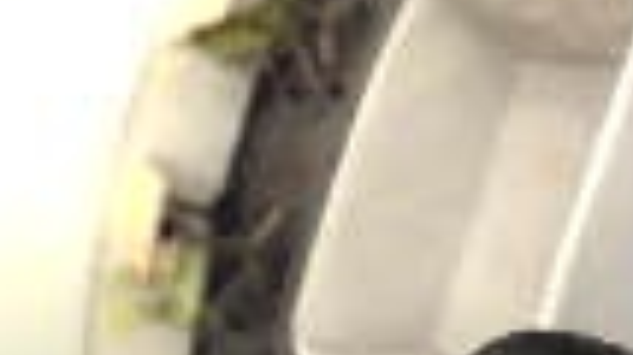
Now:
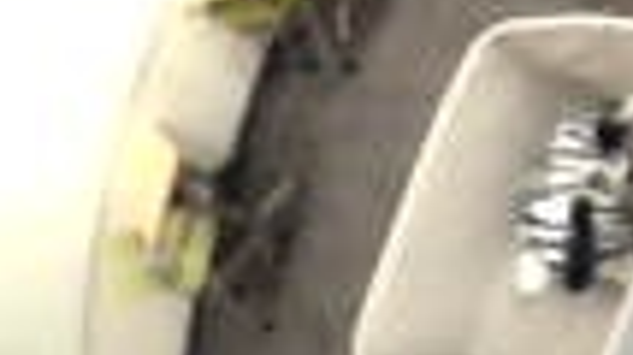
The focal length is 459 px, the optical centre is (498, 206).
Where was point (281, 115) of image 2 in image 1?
[271, 144]
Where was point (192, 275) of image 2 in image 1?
[186, 307]
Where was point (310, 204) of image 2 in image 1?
[302, 229]
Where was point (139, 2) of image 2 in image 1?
[126, 37]
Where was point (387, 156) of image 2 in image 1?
hidden
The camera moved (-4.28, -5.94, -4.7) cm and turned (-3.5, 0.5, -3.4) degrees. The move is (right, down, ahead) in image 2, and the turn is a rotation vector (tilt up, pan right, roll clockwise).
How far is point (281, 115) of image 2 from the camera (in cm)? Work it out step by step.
Match in image 1: (271, 144)
Lens distortion: too large to triangulate
Estimated depth ~ 241.9 cm
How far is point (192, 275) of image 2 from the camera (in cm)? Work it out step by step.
Match in image 1: (186, 307)
Lens distortion: too large to triangulate
Estimated depth ~ 192.9 cm
